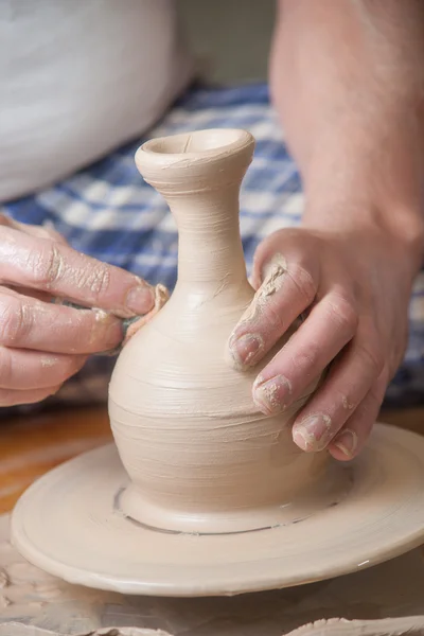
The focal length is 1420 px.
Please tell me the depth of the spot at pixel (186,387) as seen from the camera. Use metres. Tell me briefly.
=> About 0.643 m from the camera.
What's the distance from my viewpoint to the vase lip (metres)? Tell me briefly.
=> Estimated at 0.667 m.
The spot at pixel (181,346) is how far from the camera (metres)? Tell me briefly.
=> Approximately 0.653 m.
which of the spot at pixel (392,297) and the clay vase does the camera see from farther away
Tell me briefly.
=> The spot at pixel (392,297) is the farther one.
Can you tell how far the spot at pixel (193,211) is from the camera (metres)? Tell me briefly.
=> That's 0.651 m.
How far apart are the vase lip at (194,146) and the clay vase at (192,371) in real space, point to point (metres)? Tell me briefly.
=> I get 0.107 m.
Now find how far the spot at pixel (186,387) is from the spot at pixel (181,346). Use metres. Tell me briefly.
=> It comes to 0.021 m.
